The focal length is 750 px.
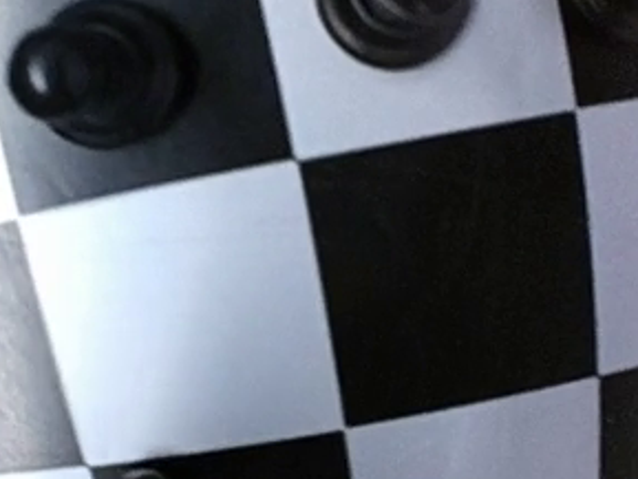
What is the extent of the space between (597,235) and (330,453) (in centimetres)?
4.0

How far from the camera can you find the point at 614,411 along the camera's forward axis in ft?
0.287

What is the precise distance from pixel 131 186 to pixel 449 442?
47 mm

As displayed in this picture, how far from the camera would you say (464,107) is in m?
0.078

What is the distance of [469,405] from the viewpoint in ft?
0.282

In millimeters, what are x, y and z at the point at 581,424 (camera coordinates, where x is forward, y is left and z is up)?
(87, -33, -22)

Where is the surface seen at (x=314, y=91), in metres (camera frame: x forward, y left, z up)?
(0.077, 0.000, 0.015)

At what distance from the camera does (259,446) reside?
3.37 inches

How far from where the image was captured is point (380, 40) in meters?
0.070

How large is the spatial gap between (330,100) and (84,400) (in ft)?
0.145

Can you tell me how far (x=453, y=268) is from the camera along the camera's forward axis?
82 mm

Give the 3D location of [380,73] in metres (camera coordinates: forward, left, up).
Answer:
(0.077, -0.007, 0.017)

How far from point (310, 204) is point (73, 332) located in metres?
0.030

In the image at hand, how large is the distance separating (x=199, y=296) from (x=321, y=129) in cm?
2.2

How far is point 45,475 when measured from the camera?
0.085 metres

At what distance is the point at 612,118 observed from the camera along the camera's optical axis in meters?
0.080

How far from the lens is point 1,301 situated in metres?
0.080
